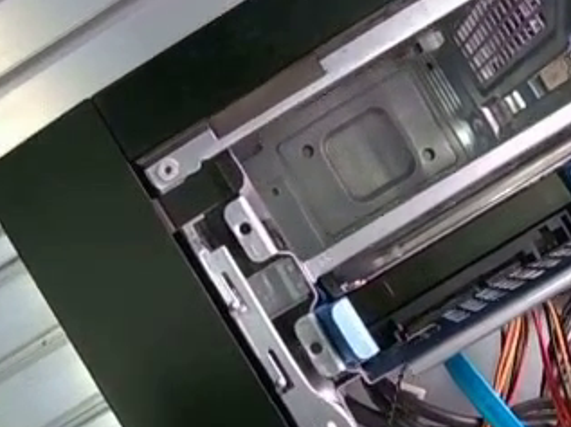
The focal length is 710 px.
Operator: Check if point (101,26) is closer to camera than point (42,253). Yes or no?
Robot: No
Operator: How much distance separates the camera from point (296,40)?
Robot: Close to 17cm.
Operator: Distance from point (101,26) to point (454,105)?
Robot: Straight line: 17cm.
